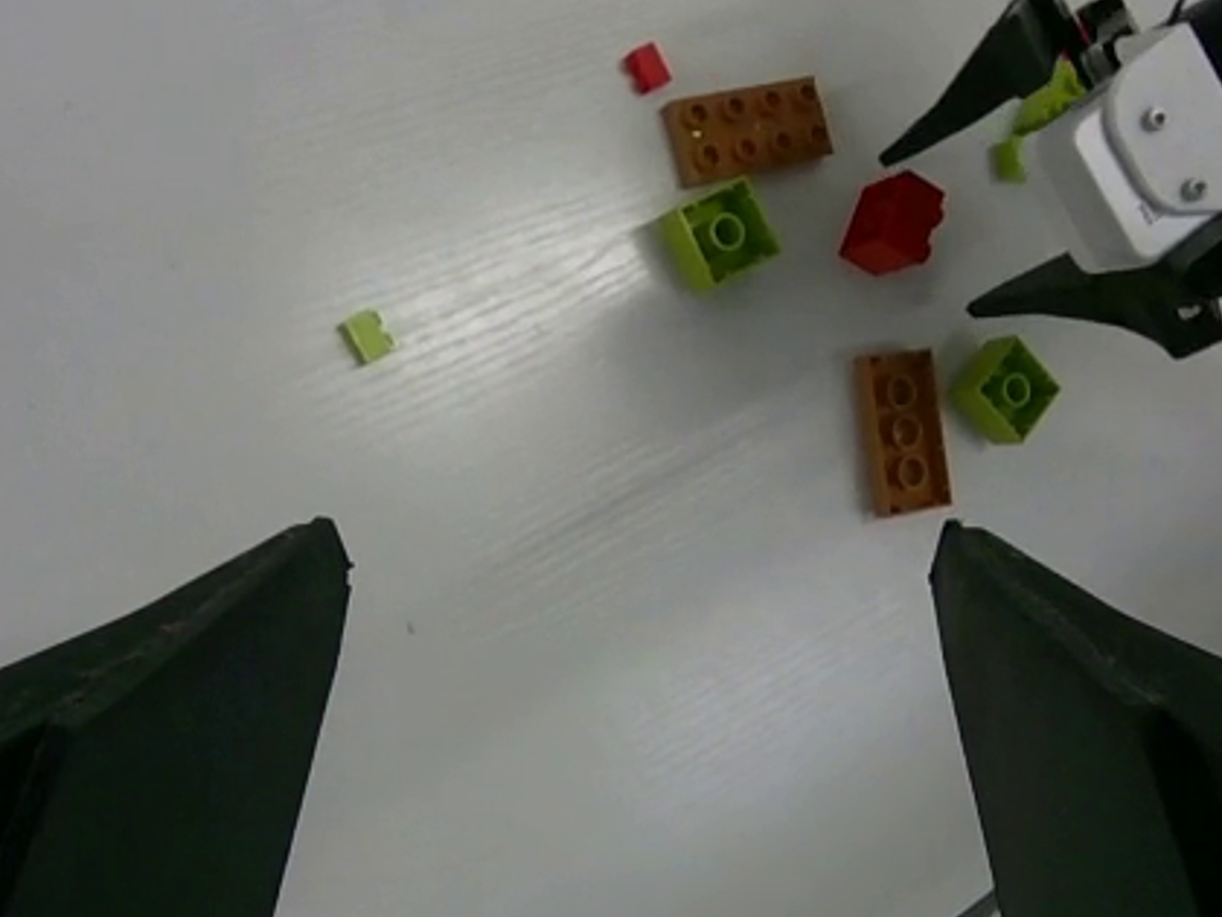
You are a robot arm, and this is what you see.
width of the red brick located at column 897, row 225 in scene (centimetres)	3
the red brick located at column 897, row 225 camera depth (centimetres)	43
